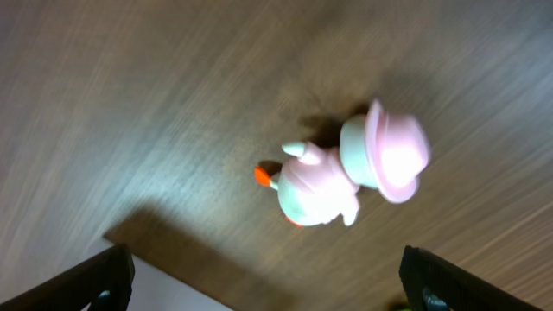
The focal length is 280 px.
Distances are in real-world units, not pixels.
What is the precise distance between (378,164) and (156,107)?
16.8cm

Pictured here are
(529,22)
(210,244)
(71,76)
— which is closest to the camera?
(529,22)

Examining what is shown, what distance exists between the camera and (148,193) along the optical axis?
9.76 inches

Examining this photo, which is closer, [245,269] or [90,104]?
[90,104]

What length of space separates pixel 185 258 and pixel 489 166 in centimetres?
27.5

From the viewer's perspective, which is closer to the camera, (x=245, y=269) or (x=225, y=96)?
(x=225, y=96)

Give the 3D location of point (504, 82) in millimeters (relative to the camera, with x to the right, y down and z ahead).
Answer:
(158, -49, 190)

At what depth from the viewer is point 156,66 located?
207 millimetres

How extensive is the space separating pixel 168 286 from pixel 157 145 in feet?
0.51

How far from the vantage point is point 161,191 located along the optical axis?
24.6 centimetres

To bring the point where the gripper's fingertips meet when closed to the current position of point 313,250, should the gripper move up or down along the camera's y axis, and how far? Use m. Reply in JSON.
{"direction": "down", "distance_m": 0.052}

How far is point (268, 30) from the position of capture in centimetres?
19.1

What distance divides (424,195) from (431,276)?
0.550 feet

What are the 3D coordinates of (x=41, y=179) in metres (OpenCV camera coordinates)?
(-0.212, 0.023, 0.253)

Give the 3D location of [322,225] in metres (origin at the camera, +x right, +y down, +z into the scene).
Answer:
(0.043, 0.062, 0.245)

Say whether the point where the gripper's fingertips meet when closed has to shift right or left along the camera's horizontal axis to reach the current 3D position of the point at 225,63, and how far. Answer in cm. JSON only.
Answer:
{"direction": "left", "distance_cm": 3.4}

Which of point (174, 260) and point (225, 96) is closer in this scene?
point (225, 96)

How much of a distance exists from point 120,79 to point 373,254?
0.845ft

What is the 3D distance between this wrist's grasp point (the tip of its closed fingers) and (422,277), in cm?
4.6

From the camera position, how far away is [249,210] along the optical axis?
0.24m

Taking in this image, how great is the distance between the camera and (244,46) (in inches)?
7.73

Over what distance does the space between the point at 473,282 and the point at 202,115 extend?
0.19 meters

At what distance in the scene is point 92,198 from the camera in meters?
0.26

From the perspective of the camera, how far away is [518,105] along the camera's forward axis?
195 millimetres

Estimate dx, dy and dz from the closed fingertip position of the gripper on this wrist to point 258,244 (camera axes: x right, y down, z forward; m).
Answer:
(-0.014, 0.049, 0.164)

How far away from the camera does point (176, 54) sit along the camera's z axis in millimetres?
203

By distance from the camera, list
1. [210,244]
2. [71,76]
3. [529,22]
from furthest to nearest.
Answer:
[210,244] > [71,76] > [529,22]
